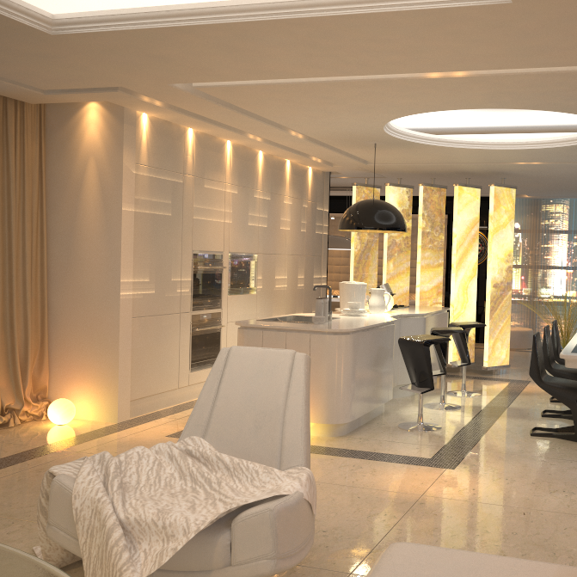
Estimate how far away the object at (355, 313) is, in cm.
749.1
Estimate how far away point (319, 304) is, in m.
6.65
